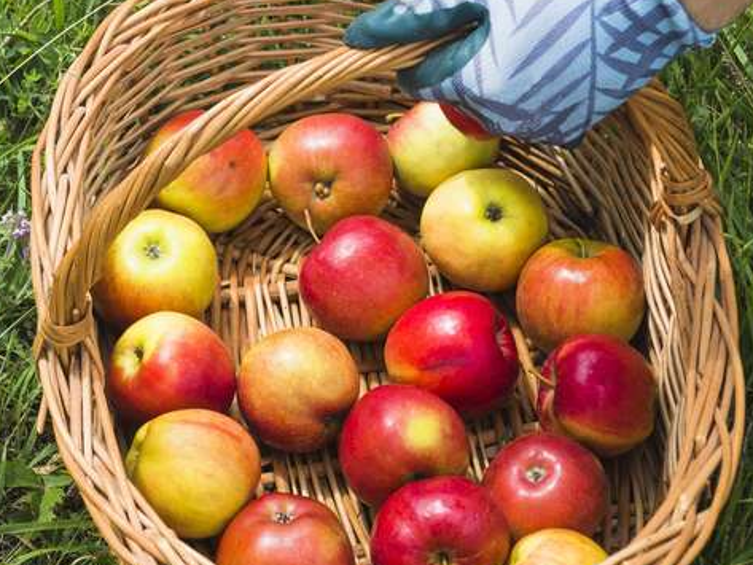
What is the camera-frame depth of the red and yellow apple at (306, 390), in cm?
216.6
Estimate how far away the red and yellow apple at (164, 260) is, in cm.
227.9
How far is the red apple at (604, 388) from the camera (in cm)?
209.4
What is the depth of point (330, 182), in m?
2.426
